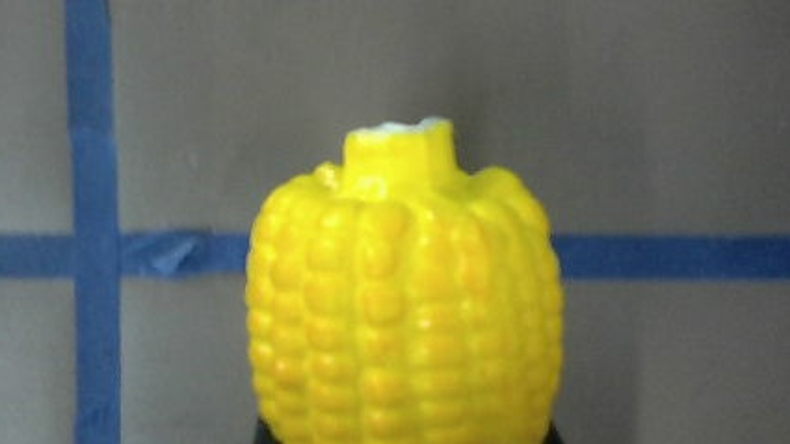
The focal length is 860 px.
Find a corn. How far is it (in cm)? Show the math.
Position in the image: (406, 292)
Edge pixels: (251, 356), (560, 356)
Span in pixels = 560 − 251 = 309 px
Physical span ≈ 4.9 cm
Distance from the camera = focal length × physical span / span in pixels = 860 × 4.9 / 309 = 13.6 cm
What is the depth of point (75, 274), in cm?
18.9
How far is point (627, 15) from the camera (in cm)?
18.4
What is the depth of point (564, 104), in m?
0.186
